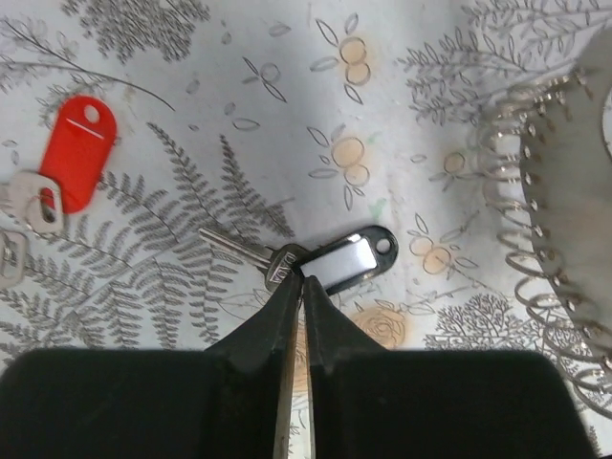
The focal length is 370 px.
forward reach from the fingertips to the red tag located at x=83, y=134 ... 1.5 inches
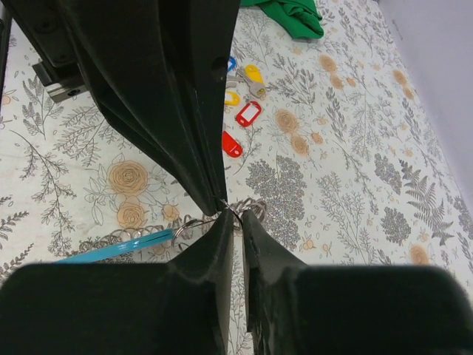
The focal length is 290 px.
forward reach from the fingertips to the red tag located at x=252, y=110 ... 9.8 inches
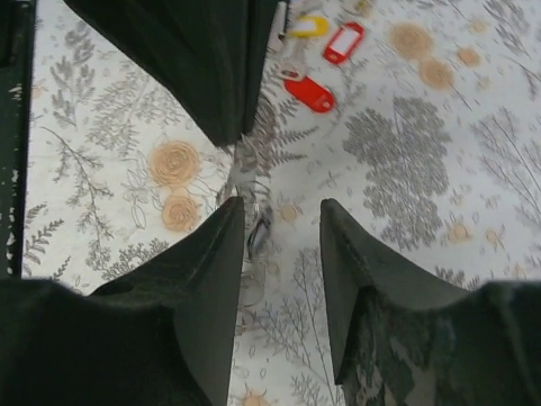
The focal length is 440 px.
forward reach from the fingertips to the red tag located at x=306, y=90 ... 7.9 inches
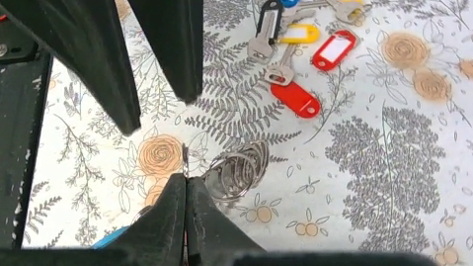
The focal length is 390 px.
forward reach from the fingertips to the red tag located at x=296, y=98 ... 6.3 inches
